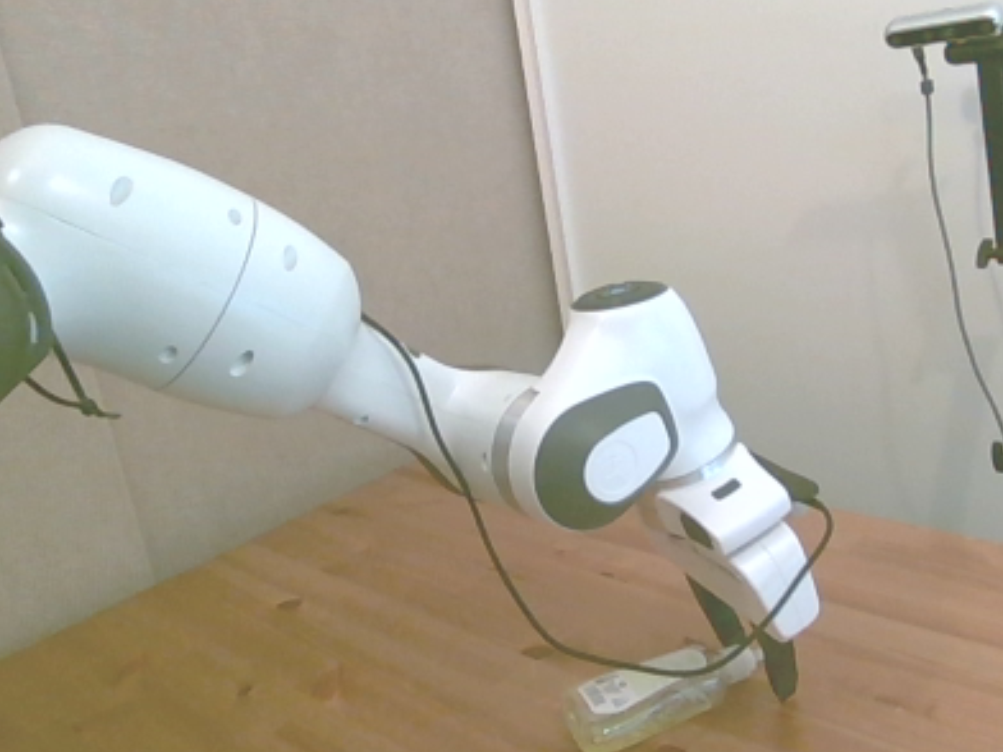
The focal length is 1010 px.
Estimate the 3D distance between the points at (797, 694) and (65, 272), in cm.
58.8
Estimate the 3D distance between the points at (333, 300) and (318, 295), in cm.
1.0
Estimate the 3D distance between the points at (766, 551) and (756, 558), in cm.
0.9
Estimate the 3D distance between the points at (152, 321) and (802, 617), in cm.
45.1
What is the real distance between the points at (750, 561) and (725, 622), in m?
0.18
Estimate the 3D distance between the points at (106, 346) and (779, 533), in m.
0.43
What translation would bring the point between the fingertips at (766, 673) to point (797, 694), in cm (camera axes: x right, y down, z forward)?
1.8, 0.2, -3.9
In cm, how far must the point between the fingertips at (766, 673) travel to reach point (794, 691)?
4.5
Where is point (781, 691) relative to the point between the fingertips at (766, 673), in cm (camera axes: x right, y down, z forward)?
0.5, -0.4, -4.9
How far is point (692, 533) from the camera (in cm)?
69.1
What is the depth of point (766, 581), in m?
0.67
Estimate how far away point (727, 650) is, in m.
0.83
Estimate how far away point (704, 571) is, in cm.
75.9
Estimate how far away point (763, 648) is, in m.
0.75
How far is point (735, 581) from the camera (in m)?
0.71
